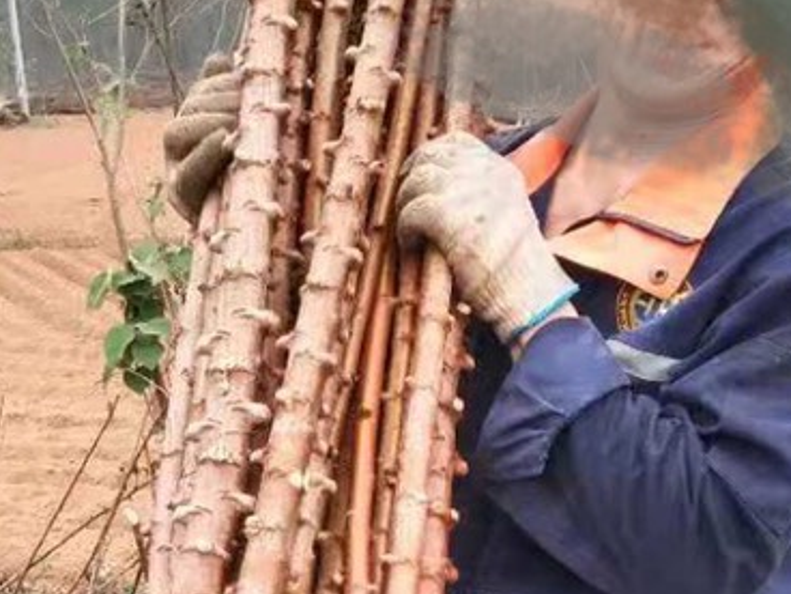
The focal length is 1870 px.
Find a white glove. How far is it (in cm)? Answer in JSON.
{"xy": [484, 233], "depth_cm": 171.9}
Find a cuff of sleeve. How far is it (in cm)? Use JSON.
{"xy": [542, 399], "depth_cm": 168.6}
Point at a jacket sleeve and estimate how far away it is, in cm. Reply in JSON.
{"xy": [703, 433], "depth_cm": 165.4}
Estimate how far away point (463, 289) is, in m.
1.763
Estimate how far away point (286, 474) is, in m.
1.735
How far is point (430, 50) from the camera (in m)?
1.942
